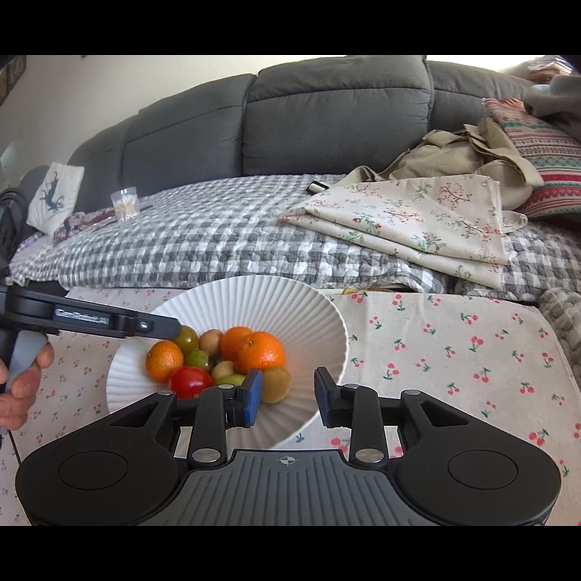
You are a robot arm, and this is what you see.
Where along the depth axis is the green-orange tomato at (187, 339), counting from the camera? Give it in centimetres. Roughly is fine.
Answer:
24
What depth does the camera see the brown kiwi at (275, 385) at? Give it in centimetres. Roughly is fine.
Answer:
19
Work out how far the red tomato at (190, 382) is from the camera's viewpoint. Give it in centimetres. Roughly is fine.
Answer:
19
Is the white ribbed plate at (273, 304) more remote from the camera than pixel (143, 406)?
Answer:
Yes.
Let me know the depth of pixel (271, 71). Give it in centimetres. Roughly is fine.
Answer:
76
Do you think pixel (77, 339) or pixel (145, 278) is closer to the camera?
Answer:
pixel (77, 339)
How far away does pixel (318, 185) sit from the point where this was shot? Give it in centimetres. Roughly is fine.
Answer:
54
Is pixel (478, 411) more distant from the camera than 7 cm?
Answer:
Yes.
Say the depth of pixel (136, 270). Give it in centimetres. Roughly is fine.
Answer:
41
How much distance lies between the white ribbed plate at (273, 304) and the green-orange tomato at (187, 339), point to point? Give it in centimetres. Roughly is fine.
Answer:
9
